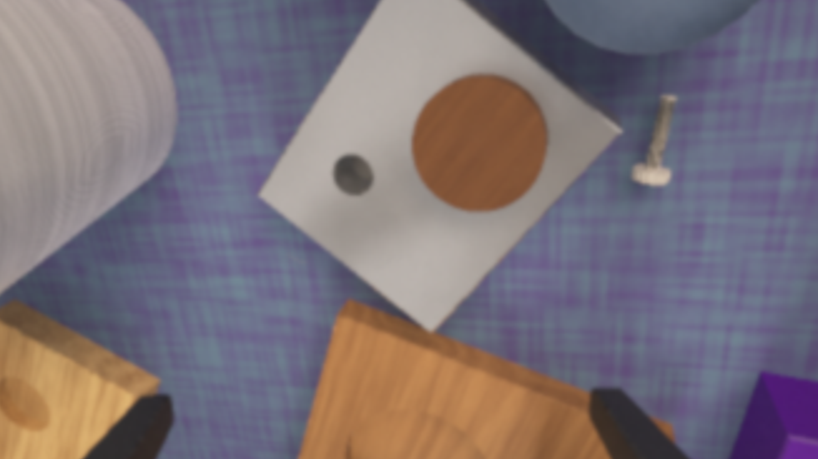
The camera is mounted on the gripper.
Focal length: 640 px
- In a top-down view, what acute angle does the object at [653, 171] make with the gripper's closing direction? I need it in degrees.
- About 87 deg.
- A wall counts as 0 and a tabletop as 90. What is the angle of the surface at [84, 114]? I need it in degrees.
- About 8 deg.
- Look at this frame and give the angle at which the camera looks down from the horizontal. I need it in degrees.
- About 65 deg.
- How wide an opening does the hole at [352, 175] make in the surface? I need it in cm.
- About 1 cm.
